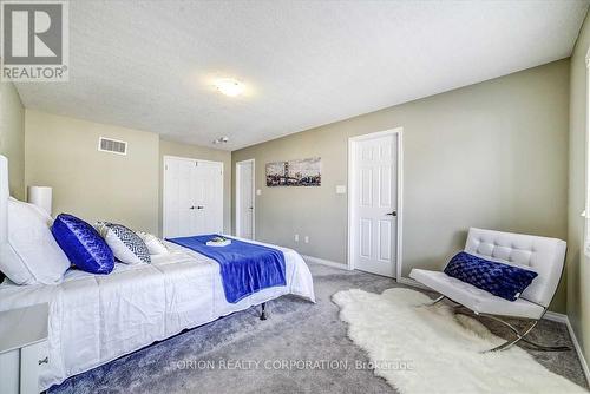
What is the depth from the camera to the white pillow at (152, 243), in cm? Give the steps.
Edge pixels: (136, 231), (167, 252)
Physical size parallel to the image plane ~ 34.6 cm
Size in pixels = sqrt((167 - 136)**2 + (252 - 231)**2) = 37 px
Focal length ~ 240 px
Distance = focal length * physical size / size in pixels = 240 * 34.6 / 37 = 224.4 cm
